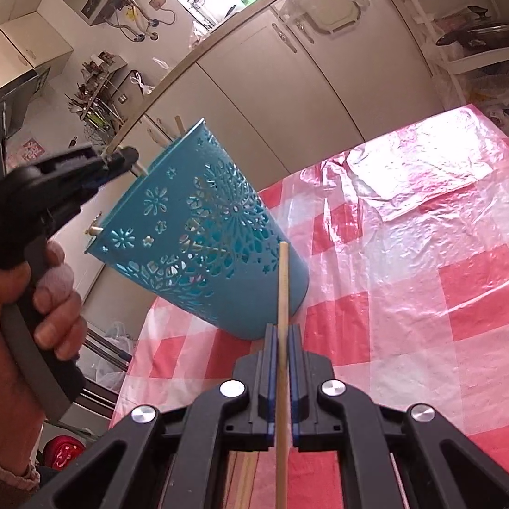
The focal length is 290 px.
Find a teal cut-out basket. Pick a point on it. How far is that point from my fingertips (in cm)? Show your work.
Where the fingertips would meet: pixel (285, 342), depth ~ 12.9 cm
Teal cut-out basket: pixel (191, 232), depth ~ 16.8 cm
Forward = object depth - fingertip depth = 16.8 - 12.9 = 3.9 cm
Right of the fingertips ~ -5.7 cm
Down from the fingertips ~ -5.6 cm
Total distance = sqrt(forward**2 + right**2 + down**2) = sqrt(3.9**2 + (-5.7)**2 + (-5.6)**2) = 8.9 cm
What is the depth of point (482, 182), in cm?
19.0
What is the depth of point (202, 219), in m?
0.169
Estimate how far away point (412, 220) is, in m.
0.218
